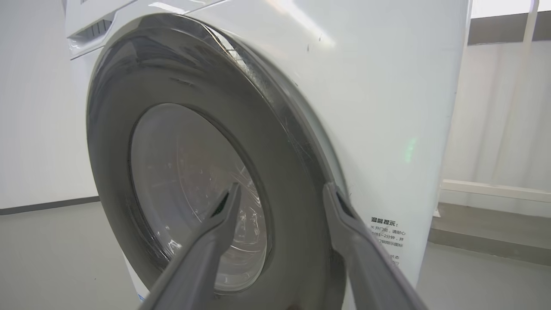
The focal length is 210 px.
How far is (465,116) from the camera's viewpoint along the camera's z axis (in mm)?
827

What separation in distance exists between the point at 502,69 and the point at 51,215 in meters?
2.302

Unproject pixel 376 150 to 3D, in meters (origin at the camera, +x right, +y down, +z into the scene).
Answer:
(0.087, -0.003, 0.177)

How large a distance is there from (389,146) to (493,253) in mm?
1055

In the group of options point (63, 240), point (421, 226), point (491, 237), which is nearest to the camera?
point (421, 226)

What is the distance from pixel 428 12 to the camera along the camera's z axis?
0.454ft

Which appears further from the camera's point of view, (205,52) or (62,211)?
(62,211)

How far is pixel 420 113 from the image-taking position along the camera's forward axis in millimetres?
156

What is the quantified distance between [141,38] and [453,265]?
1092mm

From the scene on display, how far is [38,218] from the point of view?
114.7 centimetres

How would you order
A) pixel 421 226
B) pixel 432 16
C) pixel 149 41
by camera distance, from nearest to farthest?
pixel 432 16, pixel 421 226, pixel 149 41

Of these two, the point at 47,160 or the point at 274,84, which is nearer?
the point at 274,84

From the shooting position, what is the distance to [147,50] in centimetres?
22.2

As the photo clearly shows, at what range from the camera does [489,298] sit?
23.68 inches

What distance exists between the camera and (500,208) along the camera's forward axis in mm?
891

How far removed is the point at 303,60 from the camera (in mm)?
186

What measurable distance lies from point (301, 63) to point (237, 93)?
0.208ft

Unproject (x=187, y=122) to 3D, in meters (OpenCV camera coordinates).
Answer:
(-0.115, -0.040, 0.281)

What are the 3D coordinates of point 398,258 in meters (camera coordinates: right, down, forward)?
(0.116, 0.099, 0.192)

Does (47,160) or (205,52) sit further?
(47,160)

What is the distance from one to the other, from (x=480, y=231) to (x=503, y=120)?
448 millimetres

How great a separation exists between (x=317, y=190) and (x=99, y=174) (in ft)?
1.310

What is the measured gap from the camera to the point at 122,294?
2.226 ft
